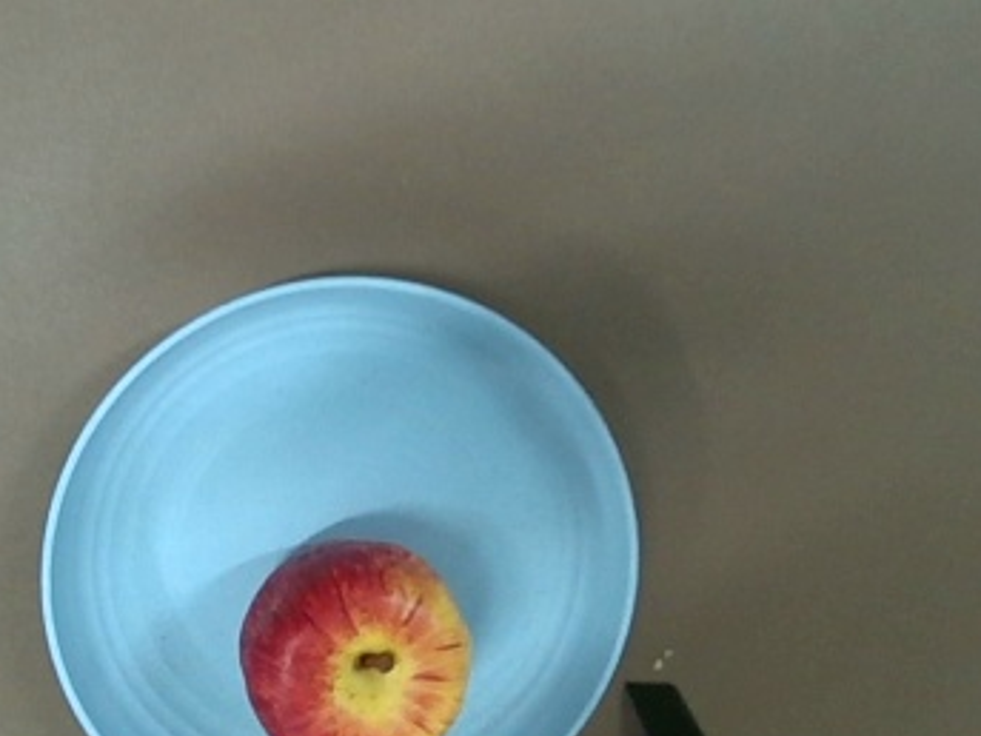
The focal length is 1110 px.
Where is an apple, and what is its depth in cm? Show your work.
Position in the image: (352, 629)
Endpoints: (240, 657), (469, 657)
Apparent size = 469 − 240 = 229 px
Physical size ≈ 6.9 cm
Depth = focal length × physical size ÷ apparent size = 1110 × 6.9 ÷ 229 = 33.4 cm
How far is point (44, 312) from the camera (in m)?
0.368
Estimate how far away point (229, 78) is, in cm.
36.7
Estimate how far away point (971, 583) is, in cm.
42.2
